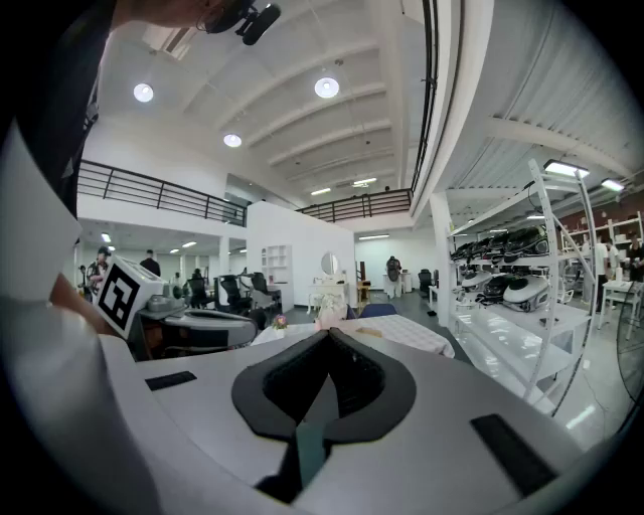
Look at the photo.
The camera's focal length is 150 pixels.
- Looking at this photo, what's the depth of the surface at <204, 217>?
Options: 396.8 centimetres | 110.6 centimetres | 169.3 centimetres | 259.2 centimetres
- 396.8 centimetres
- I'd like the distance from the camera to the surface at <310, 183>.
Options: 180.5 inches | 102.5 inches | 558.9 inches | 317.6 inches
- 317.6 inches
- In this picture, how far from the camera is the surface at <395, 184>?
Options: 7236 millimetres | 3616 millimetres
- 7236 millimetres
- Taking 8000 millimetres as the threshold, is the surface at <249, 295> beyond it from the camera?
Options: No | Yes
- No
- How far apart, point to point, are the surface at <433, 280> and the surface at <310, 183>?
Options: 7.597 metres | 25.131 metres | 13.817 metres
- 7.597 metres
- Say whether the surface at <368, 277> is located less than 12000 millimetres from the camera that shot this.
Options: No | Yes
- Yes
